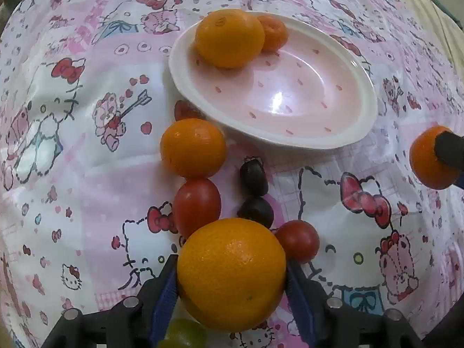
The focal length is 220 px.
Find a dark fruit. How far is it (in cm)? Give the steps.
Position in the image: (257, 209)
Endpoints: (242, 204), (273, 216)
Apparent size = √((273 − 242)² + (216 − 204)²) = 33 px
Physical size ≈ 2.2 cm
Distance from the camera = focal length × physical size ÷ apparent size = 220 × 2.2 ÷ 33 = 14.7 cm
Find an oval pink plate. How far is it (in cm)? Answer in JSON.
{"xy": [307, 94], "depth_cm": 18.0}
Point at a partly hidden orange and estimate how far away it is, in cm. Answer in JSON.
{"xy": [229, 36], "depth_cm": 13.4}
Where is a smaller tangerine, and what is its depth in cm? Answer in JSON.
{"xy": [276, 31], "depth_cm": 16.2}
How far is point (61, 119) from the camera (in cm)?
12.9
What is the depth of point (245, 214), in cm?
14.0
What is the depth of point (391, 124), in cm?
17.5
